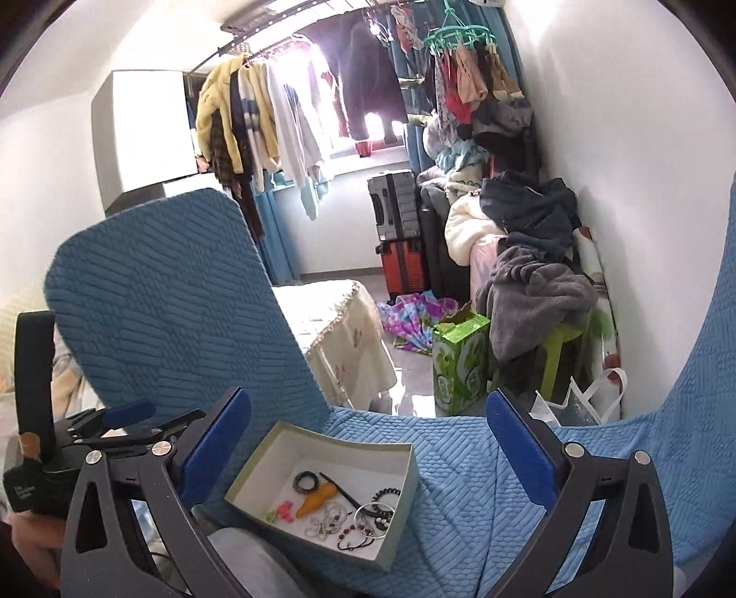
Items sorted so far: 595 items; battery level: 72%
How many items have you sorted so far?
I have sorted 595 items so far.
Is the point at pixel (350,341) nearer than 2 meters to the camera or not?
Yes
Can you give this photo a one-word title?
Clutter
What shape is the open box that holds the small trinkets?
Rectangular
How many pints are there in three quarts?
There are six pints in three quarts.
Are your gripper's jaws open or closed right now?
Wide open
